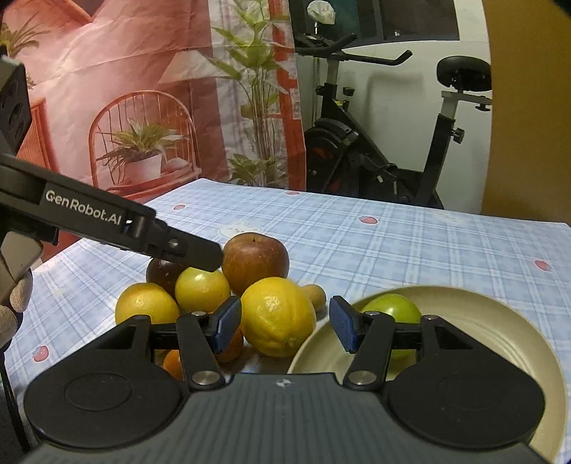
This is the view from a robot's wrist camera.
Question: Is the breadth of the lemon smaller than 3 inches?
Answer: Yes.

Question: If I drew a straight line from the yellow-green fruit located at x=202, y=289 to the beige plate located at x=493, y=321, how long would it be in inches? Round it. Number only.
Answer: 10

